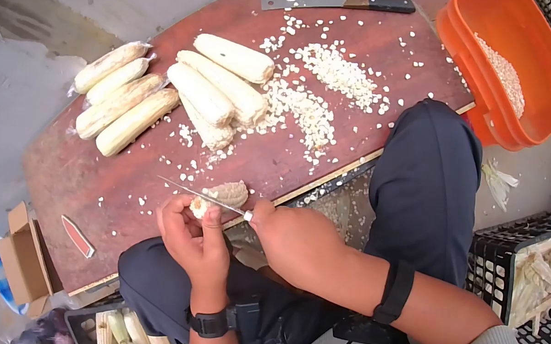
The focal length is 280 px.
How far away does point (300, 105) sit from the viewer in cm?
44.6

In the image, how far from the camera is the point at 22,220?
2.057ft

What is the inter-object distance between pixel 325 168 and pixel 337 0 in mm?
313

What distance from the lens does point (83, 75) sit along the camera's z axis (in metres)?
0.443

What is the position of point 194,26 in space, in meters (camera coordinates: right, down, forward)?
(-0.145, -0.285, 0.473)

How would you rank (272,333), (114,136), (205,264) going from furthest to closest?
1. (114,136)
2. (272,333)
3. (205,264)

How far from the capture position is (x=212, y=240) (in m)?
0.303

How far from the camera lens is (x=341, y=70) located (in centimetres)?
44.3

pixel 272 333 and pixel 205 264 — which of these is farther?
pixel 272 333

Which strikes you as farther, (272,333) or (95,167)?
(95,167)

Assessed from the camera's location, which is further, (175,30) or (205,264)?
(175,30)

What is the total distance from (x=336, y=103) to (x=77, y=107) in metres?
0.532

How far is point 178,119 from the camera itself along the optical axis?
0.468 meters

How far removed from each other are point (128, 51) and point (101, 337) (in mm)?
766

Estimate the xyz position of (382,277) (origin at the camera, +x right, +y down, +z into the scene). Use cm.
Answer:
(11.0, 10.2, 25.3)

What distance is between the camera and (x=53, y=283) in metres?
0.590

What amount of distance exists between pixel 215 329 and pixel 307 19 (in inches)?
20.21

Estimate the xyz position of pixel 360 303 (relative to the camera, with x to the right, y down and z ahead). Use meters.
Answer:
(0.088, 0.127, 0.247)

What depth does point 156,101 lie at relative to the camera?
436mm

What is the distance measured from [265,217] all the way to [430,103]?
27.7 cm

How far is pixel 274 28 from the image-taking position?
45.8cm

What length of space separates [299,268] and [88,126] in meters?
0.448

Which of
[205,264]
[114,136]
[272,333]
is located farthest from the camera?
[114,136]
